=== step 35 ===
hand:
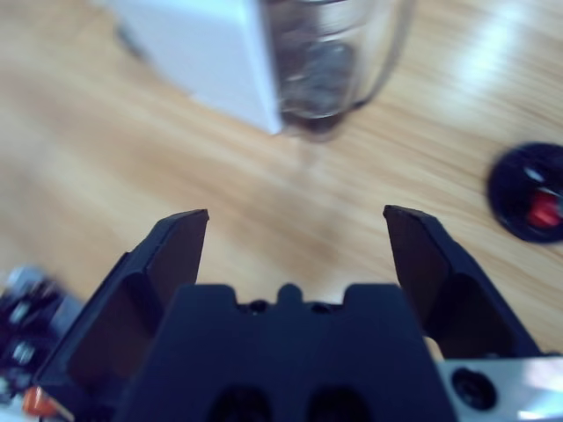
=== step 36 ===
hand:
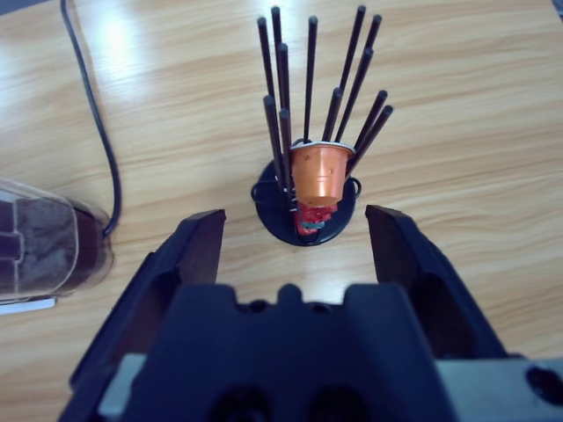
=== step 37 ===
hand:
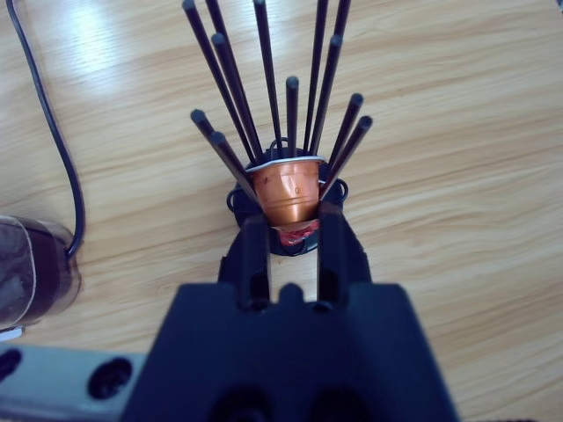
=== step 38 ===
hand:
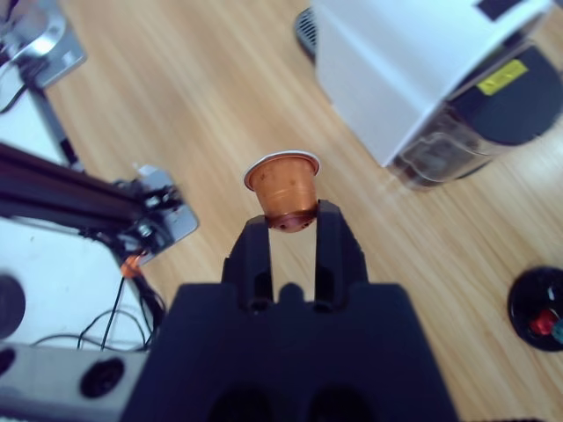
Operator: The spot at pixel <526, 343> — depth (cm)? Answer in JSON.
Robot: {"estimate_cm": 33.8}
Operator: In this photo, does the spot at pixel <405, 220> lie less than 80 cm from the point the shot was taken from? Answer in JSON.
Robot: {"estimate": true}
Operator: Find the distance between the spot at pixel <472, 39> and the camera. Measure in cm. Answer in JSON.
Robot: {"estimate_cm": 17.8}
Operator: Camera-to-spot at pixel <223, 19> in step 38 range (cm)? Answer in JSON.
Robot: {"estimate_cm": 42.9}
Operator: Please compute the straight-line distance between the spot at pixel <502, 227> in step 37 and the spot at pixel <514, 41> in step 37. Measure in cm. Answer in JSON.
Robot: {"estimate_cm": 22.3}
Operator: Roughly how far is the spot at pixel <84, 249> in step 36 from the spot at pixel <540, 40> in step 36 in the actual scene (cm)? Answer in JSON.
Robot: {"estimate_cm": 59.1}
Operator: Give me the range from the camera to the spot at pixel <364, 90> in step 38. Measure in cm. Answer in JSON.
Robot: {"estimate_cm": 29.7}
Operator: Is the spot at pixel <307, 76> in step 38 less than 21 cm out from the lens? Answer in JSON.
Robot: {"estimate": false}
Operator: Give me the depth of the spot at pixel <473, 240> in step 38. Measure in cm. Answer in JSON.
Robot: {"estimate_cm": 36.0}
